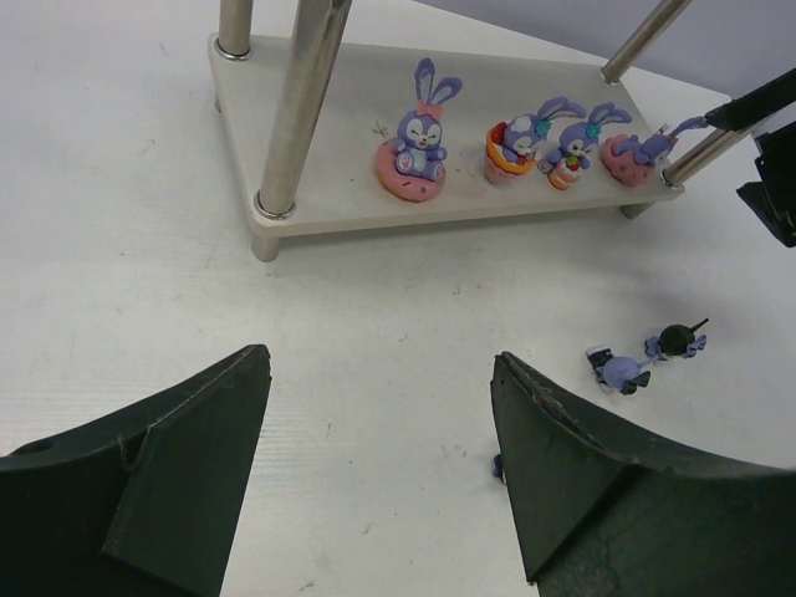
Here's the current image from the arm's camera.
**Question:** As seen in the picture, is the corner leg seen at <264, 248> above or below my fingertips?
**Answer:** above

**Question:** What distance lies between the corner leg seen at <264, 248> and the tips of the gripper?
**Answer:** 269 millimetres

